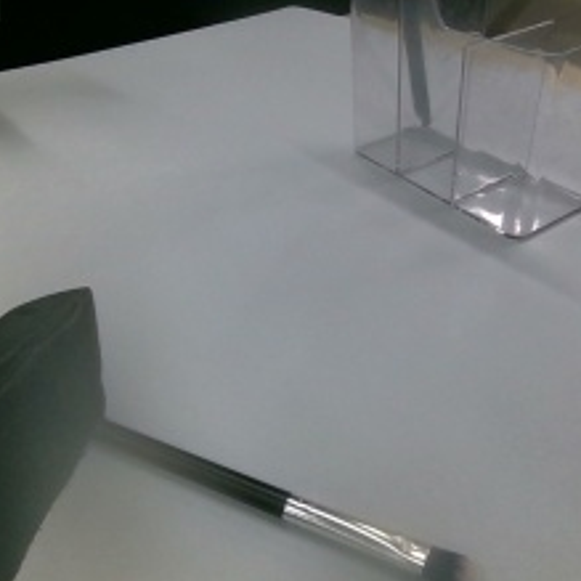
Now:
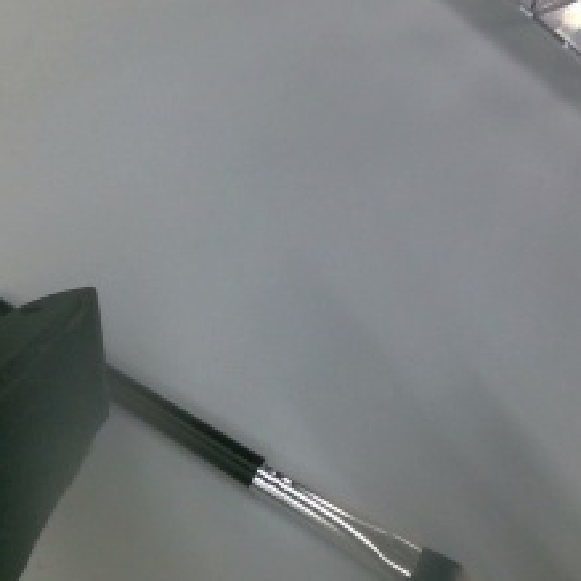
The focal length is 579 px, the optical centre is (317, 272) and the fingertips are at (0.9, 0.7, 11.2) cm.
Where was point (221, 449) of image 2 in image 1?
[245, 484]
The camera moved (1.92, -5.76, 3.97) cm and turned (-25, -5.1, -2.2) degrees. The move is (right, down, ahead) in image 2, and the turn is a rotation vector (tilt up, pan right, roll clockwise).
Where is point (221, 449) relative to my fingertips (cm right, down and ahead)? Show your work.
Match in image 1: (245, 484)
Lens distortion: small
With the camera's turn undone = (245, 484) rotated by (25, 5.1, 2.2) degrees = (297, 220)
Disparity in y = 220 − 449 = -229 px
Pixels from centre = 220 − 272 = -52 px
Depth = (focal length × move down − pixels from centre × move ahead) ÷ disparity = (579 × (-5.76) − (-52) × 3.97) ÷ (-229) = (-3335.04 − (-206.44)) ÷ (-229) = -3128.6 ÷ (-229) = 13.7 cm
Right of the camera = (x − centre x) × depth ÷ focal length = (221 − 317) × 13.7 ÷ 579 = -2.3 cm
Down from the camera = (y − centre y) × depth ÷ focal length = (449 − 272) × 13.7 ÷ 579 = 4.2 cm
From the fingertips = (right, down, depth) − fingertips = (-2.3, 4.2, 13.7) − (0.9, 0.7, 11.2) = (-3.2, 3.5, 2.5) cm
Between the fingers? no
